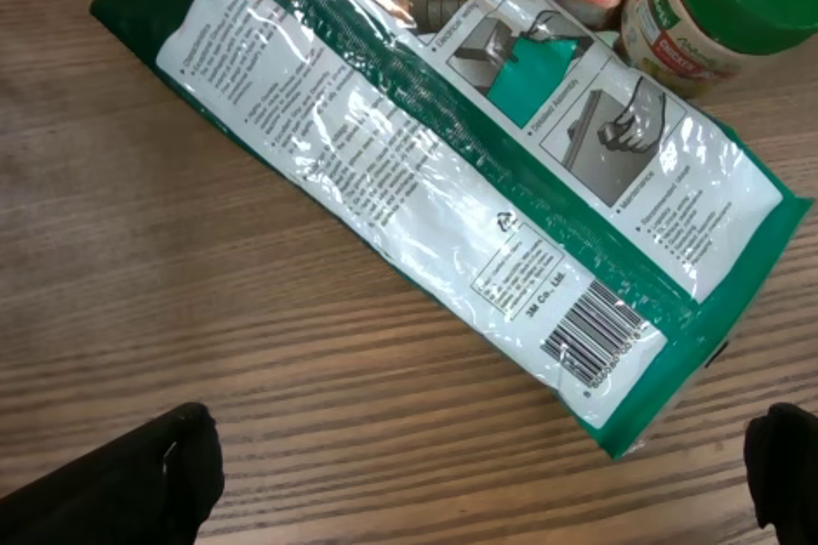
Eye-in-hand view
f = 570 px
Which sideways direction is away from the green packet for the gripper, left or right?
left
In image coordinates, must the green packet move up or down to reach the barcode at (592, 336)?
down
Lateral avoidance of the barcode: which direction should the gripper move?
left
